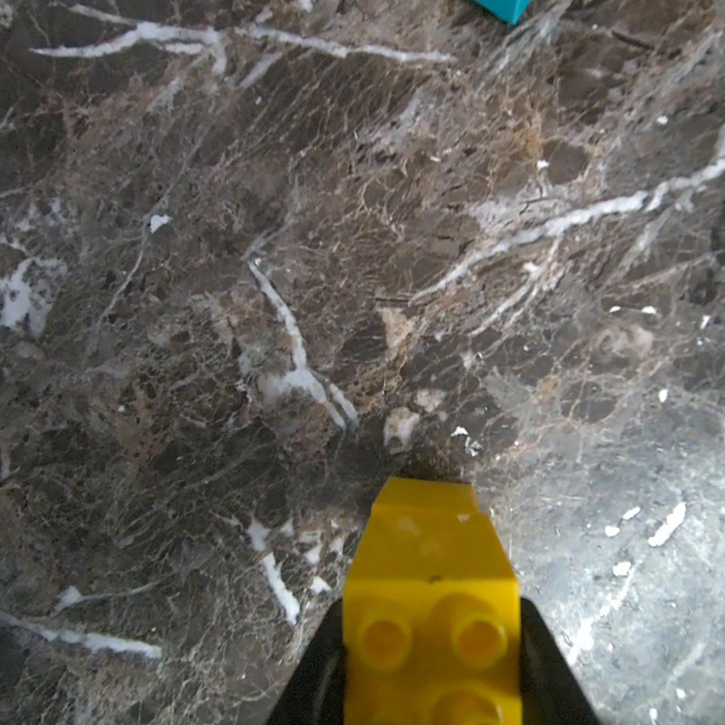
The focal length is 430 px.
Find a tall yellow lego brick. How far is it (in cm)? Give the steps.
Pixel: (430, 589)
Endpoints: (343, 624), (519, 623)
Span in pixels = sqrt((519 - 343)^2 + (624 - 623)^2) = 176 px
Actual span: about 3.0 cm
Depth = focal length * actual span / span in pixels = 430 * 3.0 / 176 = 7.3 cm
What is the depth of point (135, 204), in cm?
17.1
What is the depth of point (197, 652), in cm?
16.5
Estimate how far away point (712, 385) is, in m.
0.157
